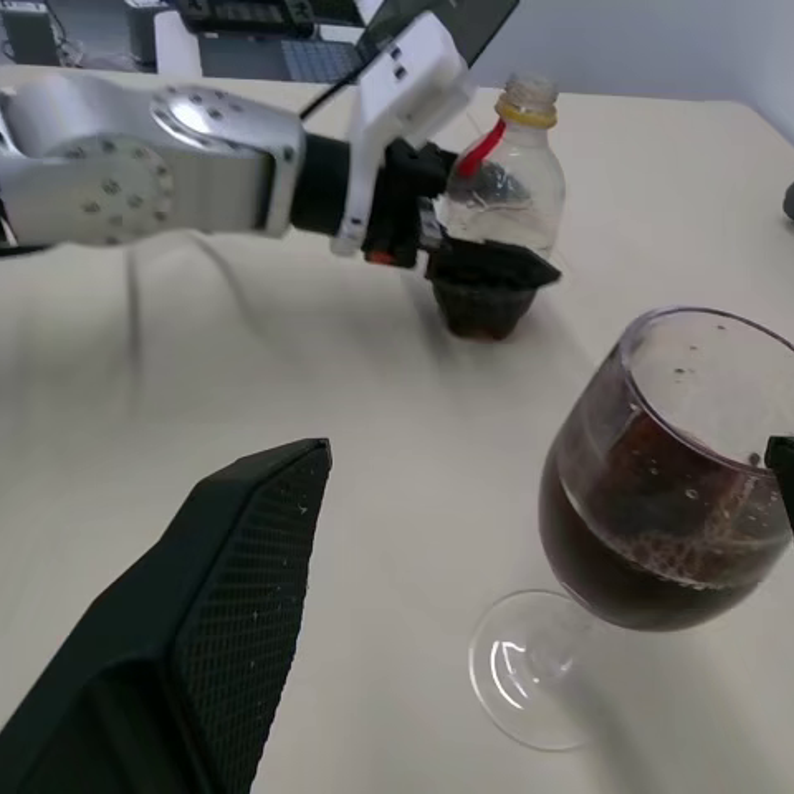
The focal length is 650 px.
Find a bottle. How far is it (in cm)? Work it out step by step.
Position in the image: (505, 191)
Edge pixels: (495, 241), (532, 76)
Apparent size = sqrt((532 - 495)^2 + (241 - 76)^2) = 169 px
Physical size ≈ 8.2 cm
Depth = focal length * physical size / apparent size = 650 * 8.2 / 169 = 31.5 cm
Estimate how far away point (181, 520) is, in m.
0.071
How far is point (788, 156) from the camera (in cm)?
72.0
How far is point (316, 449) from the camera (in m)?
0.097
